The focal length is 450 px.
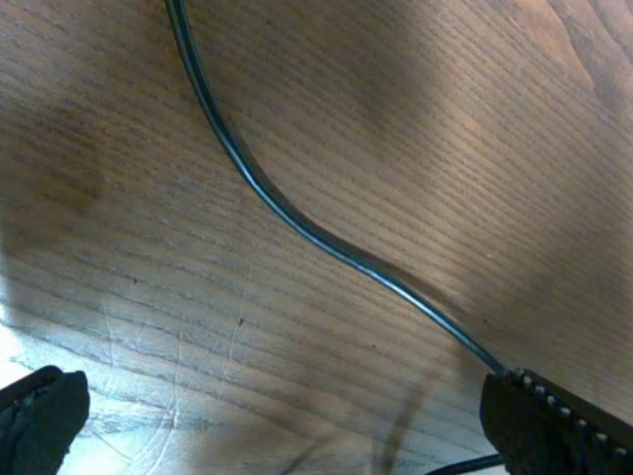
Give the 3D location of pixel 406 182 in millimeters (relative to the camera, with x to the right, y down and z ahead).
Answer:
(33, -21, 172)

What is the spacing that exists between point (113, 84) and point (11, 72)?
2.5cm

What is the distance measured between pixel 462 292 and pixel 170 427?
0.128 meters

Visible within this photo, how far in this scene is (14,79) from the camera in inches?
4.44

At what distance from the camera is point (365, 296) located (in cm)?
17.6

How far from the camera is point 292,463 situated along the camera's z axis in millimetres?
179

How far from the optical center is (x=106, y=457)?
14.6 centimetres

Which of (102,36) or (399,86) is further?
(399,86)

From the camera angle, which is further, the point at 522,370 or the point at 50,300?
the point at 522,370

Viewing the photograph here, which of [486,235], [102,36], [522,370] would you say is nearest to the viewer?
[102,36]

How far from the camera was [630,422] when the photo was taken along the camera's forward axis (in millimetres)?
277

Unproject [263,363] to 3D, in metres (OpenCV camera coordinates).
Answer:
(-0.020, 0.046, 0.163)

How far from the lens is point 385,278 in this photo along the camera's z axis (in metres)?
0.177

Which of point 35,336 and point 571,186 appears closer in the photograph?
point 35,336

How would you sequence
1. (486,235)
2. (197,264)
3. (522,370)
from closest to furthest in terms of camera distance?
1. (197,264)
2. (486,235)
3. (522,370)

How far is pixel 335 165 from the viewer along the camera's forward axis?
15.8 centimetres

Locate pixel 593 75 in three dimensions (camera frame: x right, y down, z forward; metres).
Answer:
(0.119, -0.070, 0.200)

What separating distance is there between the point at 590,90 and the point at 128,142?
0.628ft

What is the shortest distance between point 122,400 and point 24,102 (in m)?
0.096

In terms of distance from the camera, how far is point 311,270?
0.163 meters

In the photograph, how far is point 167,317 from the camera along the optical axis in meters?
0.144

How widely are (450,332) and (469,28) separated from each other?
0.122 metres

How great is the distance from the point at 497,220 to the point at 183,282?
0.132 m
